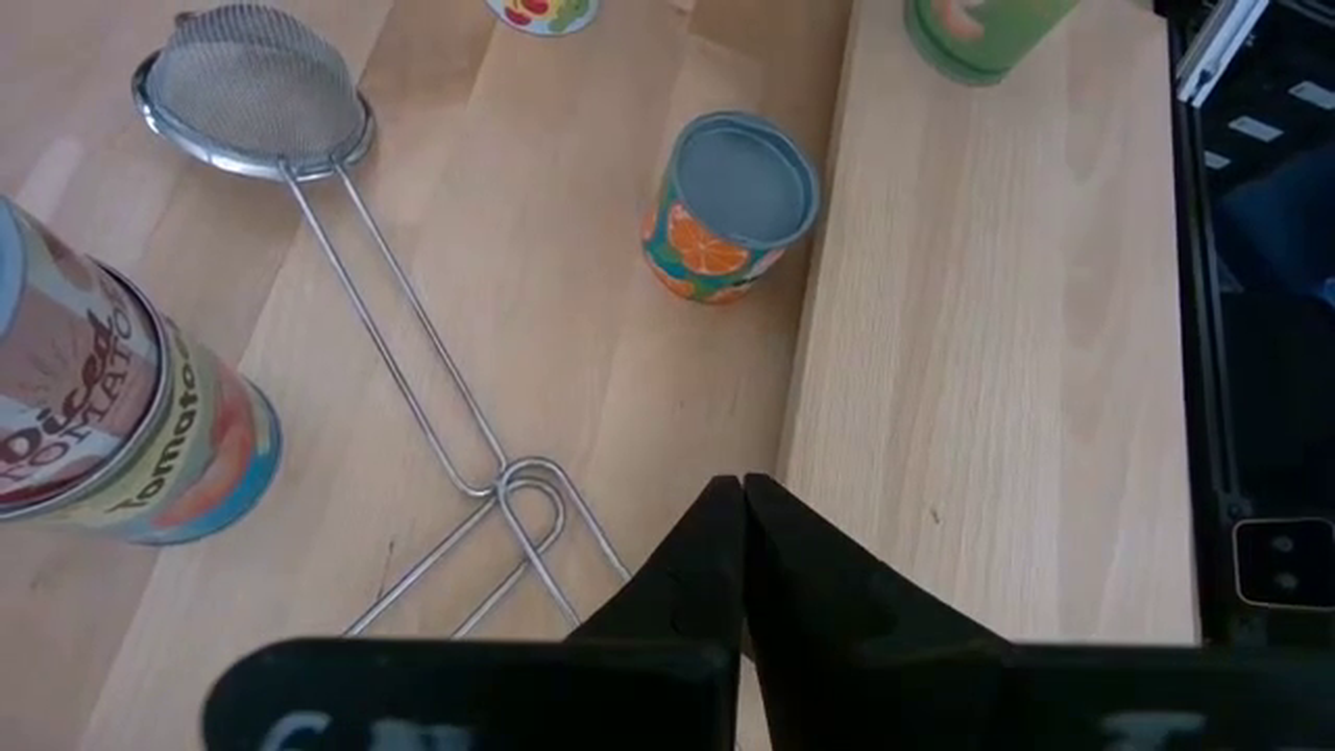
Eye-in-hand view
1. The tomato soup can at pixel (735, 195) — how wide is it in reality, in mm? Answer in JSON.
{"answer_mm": 81}
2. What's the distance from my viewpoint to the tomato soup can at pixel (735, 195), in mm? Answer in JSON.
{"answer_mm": 276}
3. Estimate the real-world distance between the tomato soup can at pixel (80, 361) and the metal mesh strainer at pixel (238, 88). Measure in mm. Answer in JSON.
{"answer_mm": 167}
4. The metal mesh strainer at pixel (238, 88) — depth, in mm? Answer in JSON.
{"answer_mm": 254}
